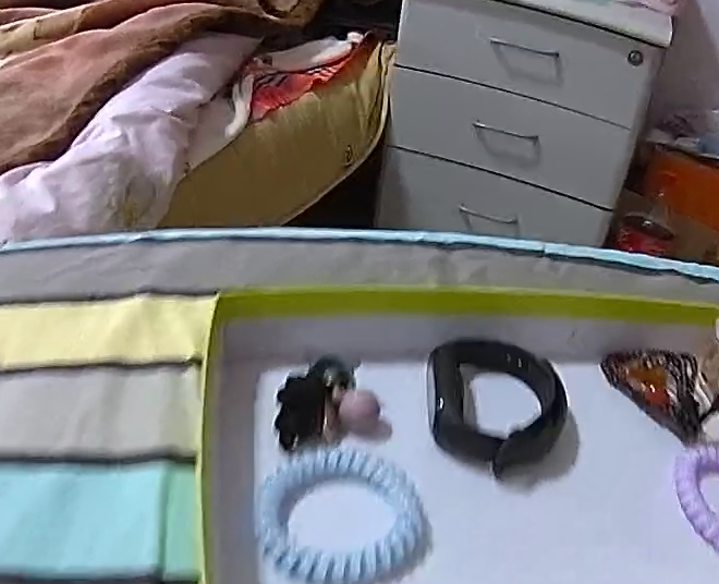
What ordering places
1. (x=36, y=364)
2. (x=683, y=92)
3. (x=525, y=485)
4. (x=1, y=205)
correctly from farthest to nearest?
(x=683, y=92), (x=1, y=205), (x=36, y=364), (x=525, y=485)

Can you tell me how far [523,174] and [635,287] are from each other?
2.281ft

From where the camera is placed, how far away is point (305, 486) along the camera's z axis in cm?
21.8

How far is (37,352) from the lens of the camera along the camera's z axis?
27.2 cm

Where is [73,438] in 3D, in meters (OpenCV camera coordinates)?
(-0.108, 0.050, 0.233)

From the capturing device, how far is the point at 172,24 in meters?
0.772

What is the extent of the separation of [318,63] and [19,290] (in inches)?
30.26

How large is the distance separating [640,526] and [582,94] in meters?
0.832

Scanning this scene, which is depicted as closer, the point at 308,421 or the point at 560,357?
the point at 308,421

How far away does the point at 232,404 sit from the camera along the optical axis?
24.8 cm

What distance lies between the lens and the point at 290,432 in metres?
0.231

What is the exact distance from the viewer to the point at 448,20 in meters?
0.947

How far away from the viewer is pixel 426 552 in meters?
0.201

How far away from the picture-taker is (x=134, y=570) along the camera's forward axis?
188mm

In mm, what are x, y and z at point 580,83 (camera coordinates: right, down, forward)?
(309, -320, 915)

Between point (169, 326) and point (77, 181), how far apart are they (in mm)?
314

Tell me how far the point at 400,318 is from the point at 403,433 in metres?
0.051

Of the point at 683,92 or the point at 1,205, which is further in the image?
the point at 683,92

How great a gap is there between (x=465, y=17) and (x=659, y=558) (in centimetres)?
88.8

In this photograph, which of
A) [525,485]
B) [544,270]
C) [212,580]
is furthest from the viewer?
[544,270]

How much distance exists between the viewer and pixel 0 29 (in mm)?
931

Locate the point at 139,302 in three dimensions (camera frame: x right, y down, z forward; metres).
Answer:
(-0.102, 0.001, 0.304)

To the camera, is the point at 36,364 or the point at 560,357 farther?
the point at 560,357
